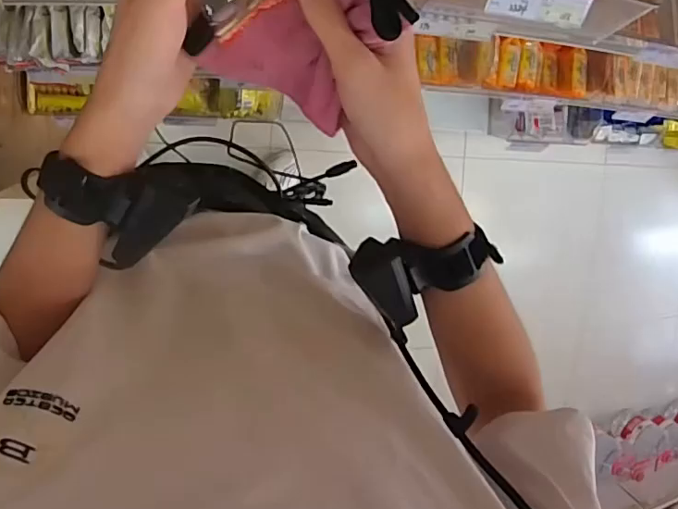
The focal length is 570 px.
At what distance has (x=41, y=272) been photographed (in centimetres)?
33.1

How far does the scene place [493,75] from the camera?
0.853 meters

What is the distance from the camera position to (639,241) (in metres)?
1.912

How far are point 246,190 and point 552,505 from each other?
1.401 ft

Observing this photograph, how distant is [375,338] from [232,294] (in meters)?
0.108

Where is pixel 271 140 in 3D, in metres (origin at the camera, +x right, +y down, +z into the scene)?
(-0.181, -0.311, 1.520)

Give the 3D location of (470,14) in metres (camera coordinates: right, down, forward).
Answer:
(0.138, -0.224, 0.512)

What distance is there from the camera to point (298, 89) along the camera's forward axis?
1.172ft

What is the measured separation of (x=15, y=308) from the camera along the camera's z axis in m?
0.335

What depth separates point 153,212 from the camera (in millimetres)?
337

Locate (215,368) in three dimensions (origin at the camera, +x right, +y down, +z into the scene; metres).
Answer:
(-0.069, 0.068, 0.324)

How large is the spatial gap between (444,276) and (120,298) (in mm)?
225

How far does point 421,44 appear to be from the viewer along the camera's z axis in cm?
84.4

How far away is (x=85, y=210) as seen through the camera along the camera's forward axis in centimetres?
32.0

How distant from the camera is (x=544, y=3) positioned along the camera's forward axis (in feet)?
1.394
